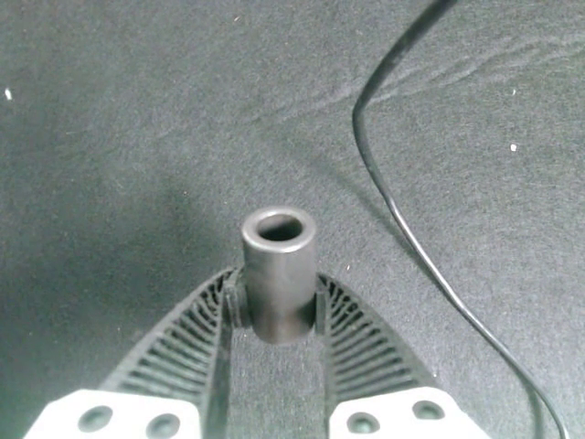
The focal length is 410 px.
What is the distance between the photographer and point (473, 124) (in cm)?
19.7

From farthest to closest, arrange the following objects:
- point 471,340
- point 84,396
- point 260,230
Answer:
point 471,340
point 260,230
point 84,396

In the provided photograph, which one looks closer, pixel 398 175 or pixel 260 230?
pixel 260 230

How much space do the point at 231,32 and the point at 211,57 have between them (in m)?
0.017

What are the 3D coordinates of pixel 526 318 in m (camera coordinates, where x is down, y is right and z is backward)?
(0.046, 0.106, -0.184)

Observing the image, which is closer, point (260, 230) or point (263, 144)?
point (260, 230)

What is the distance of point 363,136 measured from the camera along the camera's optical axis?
0.650 ft

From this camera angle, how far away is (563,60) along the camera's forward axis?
199 millimetres

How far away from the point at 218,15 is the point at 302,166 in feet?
0.299

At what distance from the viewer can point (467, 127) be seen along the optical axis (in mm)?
197

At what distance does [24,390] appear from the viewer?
0.186 meters

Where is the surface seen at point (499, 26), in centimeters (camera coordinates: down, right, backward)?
(-9.2, 10.3, -20.3)

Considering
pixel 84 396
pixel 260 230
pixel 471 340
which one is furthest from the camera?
pixel 471 340

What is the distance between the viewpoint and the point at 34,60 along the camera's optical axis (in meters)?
0.211

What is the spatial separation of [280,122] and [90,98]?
94mm

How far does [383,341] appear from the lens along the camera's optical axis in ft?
0.306

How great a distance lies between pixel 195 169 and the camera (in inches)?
7.77

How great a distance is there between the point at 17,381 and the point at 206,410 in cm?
15.6

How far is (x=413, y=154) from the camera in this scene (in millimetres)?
196

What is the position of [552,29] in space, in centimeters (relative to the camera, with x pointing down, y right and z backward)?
(-9.0, 12.9, -20.1)

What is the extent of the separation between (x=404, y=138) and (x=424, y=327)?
87 mm

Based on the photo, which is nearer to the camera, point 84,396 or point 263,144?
point 84,396

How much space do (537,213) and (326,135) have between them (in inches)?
4.03
